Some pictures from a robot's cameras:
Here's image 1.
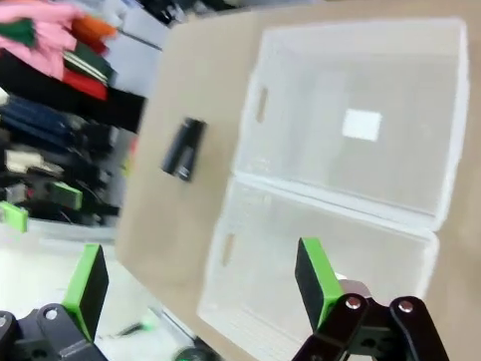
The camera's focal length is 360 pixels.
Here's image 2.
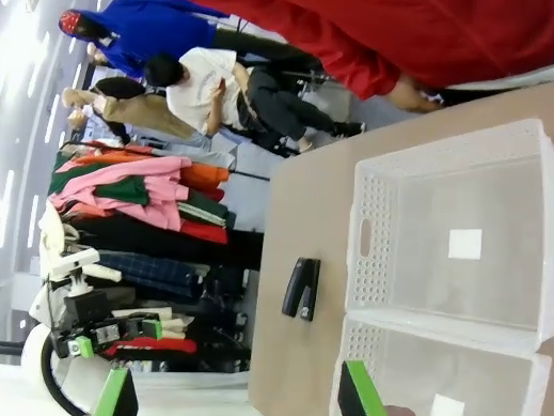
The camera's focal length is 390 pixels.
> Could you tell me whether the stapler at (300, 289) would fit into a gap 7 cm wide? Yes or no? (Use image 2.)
Yes
